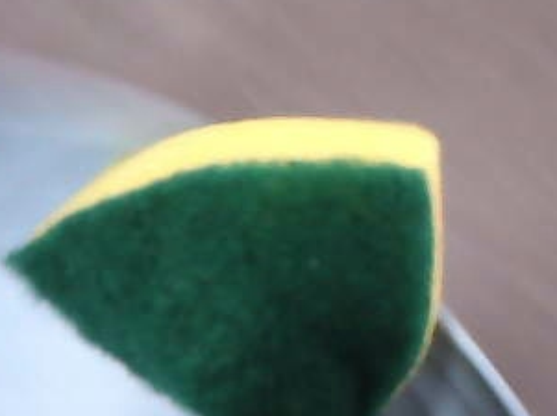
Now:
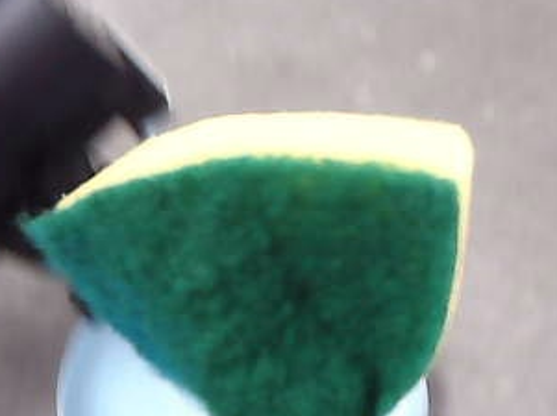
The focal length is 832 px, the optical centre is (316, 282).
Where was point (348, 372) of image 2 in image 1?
moved
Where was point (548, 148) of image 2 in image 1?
[459, 24]
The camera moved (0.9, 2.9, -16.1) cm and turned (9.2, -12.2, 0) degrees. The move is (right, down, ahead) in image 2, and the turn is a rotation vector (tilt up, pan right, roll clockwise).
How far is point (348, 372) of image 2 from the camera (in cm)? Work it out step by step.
In image 1: it moved, so can't triangulate
Depth by eye ≈ 10.5 cm
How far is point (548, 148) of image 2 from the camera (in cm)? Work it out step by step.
In image 1: (459, 24)
Lens distortion: small
Corrected for the turn = (459, 24) rotated by (-9.2, 12.2, 0) degrees = (643, 154)
Disparity in x = 643 - 548 = 95 px
Pixels from centre = 643 - 316 = 327 px
Depth = (focal length * move right - pixels from centre * move ahead) / disparity = (832 * 0.9 - 327 * (-16.1)) / 95 = (748.8 - (-5264.7)) / 95 = 6013.5 / 95 = 63.3 cm
